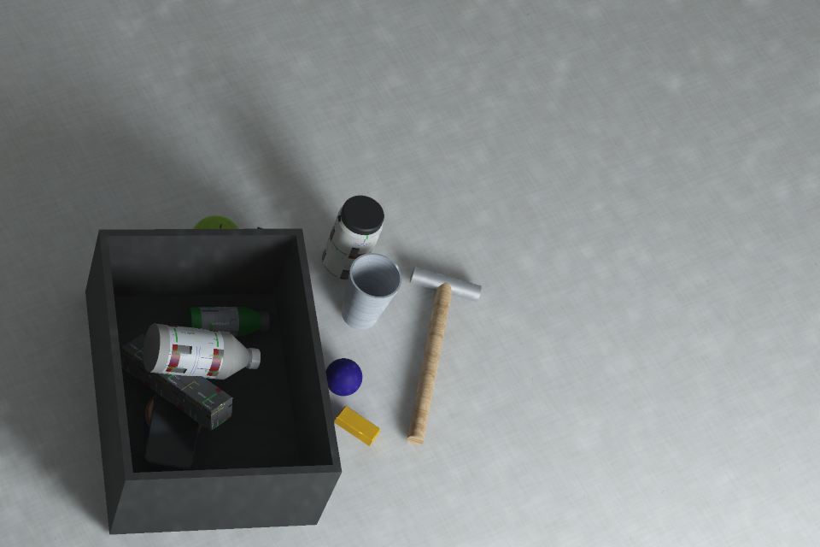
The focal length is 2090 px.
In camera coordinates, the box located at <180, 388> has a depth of 296 centimetres.
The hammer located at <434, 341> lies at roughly 320 centimetres from the camera.
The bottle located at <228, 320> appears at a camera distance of 311 centimetres.
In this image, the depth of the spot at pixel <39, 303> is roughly 310 centimetres.
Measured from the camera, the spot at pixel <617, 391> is 327 centimetres away.
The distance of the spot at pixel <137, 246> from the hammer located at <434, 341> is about 49 centimetres.
